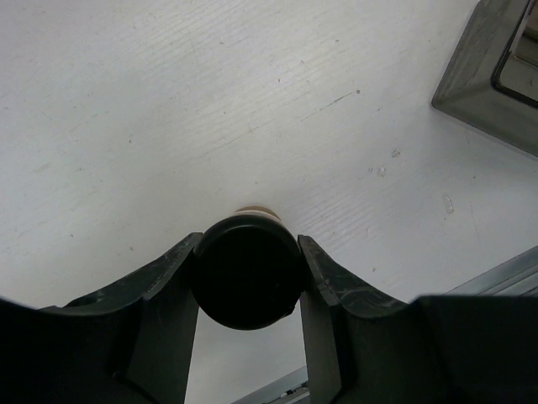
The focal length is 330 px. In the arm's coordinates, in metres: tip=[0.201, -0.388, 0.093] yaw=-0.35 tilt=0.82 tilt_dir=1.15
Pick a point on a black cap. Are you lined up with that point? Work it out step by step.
Black cap: pixel (248, 269)
Going straight down, the gripper lands at: (250, 242)
Offset right in the image ≈ -0.001 m
Offset up in the image ≈ -0.005 m
Image right, in the arm's axes = (cos(yaw), sin(yaw)) = (cos(-0.35), sin(-0.35)) = (0.939, -0.343)
Image up, in the arm's axes = (-sin(yaw), cos(yaw)) = (0.343, 0.939)
Move = offset right × image right + offset up × image up = -0.001 × (0.939, -0.343) + (-0.005) × (0.343, 0.939) = (-0.003, -0.004) m
Goal = tip + move = (0.201, -0.388) + (-0.003, -0.004) = (0.198, -0.392) m
Distance to move = √((-0.003)² + (-0.004)²) = 0.005 m
Lined up (within 0.02 m)? 0.005 < 0.02, so yes
